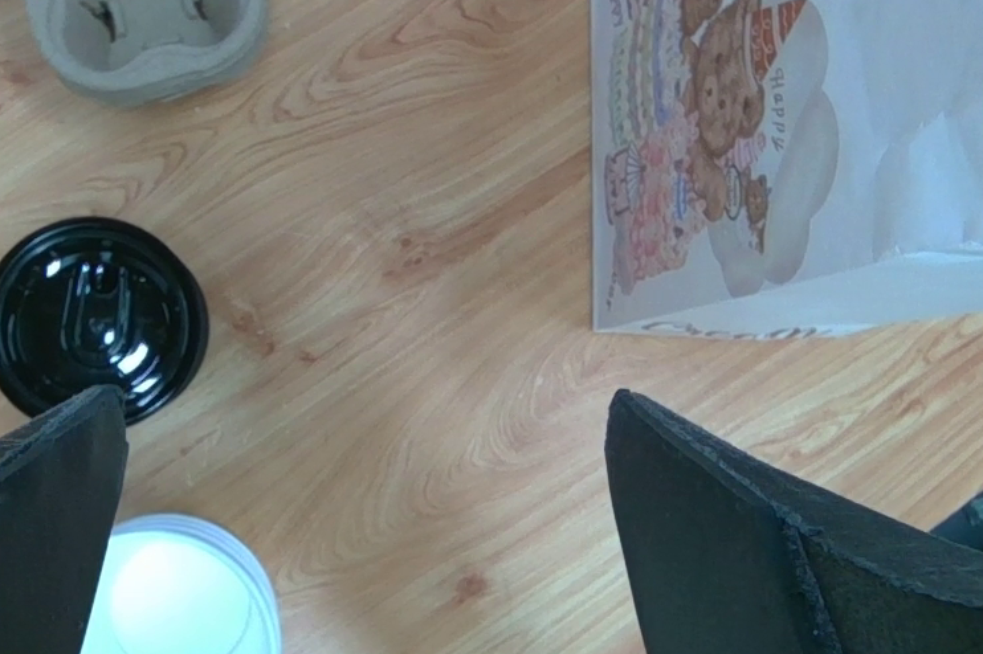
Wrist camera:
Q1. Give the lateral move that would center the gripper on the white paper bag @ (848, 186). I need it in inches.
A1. Should be 5.1 inches right.

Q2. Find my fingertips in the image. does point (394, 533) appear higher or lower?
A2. Point (394, 533) is lower in the image.

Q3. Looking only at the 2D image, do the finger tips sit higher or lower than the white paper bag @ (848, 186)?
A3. The finger tips are lower in the 2D image.

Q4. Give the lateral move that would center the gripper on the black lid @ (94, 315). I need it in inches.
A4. Should be 4.5 inches left.

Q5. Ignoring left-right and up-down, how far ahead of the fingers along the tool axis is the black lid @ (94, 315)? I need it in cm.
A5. I'd say 14.5 centimetres.

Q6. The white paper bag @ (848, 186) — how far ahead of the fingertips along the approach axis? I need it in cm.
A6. I'd say 9.2 centimetres.

